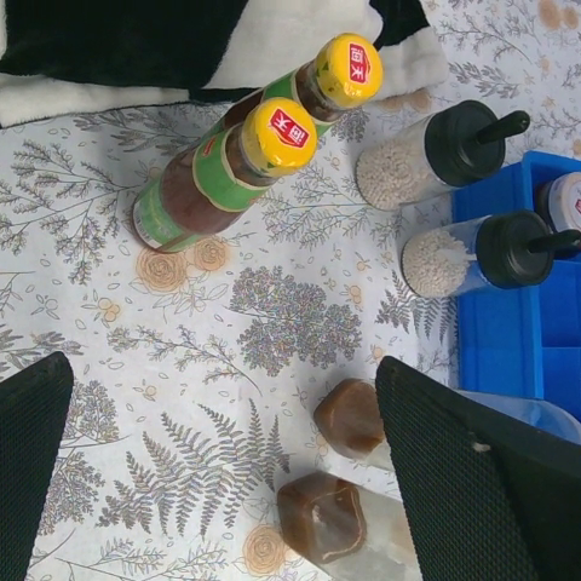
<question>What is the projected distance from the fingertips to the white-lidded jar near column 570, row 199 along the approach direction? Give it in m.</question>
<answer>0.266 m more.</answer>
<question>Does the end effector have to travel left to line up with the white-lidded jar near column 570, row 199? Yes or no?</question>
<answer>No</answer>
